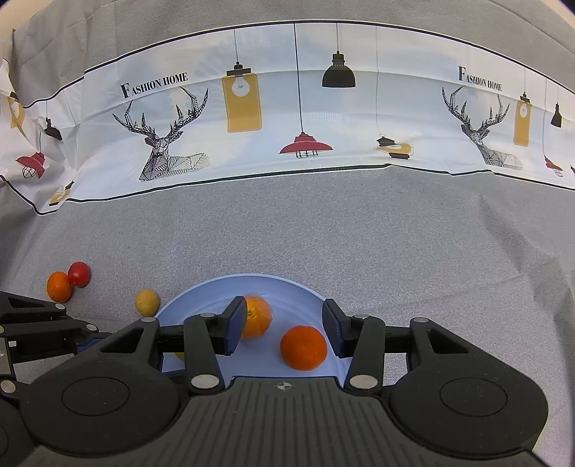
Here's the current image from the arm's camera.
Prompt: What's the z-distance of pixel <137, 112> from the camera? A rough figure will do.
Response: The camera is 16 in from pixel <137, 112>.

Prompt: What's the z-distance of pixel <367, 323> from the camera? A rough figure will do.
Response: The camera is 4 in from pixel <367, 323>.

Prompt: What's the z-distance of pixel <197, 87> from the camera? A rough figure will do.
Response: The camera is 15 in from pixel <197, 87>.

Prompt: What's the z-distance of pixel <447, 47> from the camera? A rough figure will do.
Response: The camera is 13 in from pixel <447, 47>.

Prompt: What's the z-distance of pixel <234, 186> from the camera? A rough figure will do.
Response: The camera is 14 in from pixel <234, 186>.

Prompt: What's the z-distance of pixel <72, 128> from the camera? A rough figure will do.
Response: The camera is 15 in from pixel <72, 128>.

